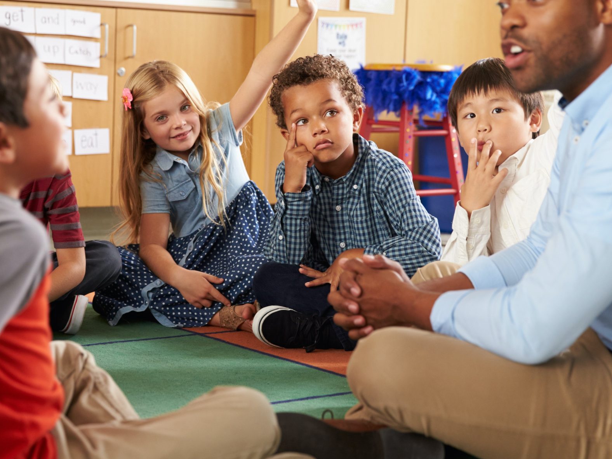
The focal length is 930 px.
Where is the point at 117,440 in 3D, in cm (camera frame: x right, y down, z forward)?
(-21, 24, 105)

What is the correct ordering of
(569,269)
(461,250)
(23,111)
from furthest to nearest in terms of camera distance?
(461,250), (569,269), (23,111)

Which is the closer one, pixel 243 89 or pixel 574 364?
pixel 574 364

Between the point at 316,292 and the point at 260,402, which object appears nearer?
the point at 260,402

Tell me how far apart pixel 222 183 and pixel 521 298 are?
1494 millimetres

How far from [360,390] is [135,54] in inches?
125

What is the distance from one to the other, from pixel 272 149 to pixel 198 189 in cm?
205

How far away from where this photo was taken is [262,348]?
2.17 m

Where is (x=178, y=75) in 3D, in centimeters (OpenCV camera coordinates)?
(-34, -41, 246)

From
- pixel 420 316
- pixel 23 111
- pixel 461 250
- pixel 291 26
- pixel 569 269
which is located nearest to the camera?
pixel 23 111

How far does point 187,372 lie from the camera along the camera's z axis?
6.26 feet

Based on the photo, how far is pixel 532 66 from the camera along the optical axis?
1.26m

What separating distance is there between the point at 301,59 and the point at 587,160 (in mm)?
1147

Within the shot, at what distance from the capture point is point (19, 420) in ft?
3.00

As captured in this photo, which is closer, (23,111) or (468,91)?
(23,111)

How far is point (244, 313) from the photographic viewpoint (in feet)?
7.68

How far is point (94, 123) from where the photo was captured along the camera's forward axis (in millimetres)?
4083

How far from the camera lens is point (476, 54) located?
505 cm

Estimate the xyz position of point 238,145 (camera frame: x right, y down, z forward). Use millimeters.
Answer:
(-193, -239, 2636)

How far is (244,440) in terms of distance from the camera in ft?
3.56

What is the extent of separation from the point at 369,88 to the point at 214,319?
1.86 m

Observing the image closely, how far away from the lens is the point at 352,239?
7.34 feet

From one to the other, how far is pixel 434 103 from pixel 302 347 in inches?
77.0
